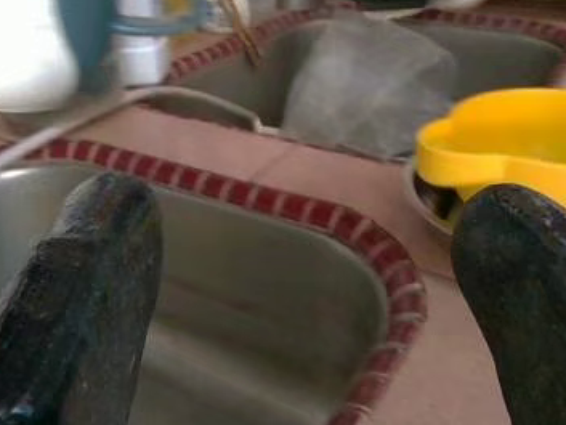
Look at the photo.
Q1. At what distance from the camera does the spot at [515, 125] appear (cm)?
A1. 36.6

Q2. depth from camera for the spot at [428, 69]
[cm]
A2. 66.8

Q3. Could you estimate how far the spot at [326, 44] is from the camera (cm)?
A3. 75.2

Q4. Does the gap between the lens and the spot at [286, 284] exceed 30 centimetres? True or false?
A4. true

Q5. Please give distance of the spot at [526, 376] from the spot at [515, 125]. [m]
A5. 0.307

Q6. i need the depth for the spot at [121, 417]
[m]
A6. 0.080

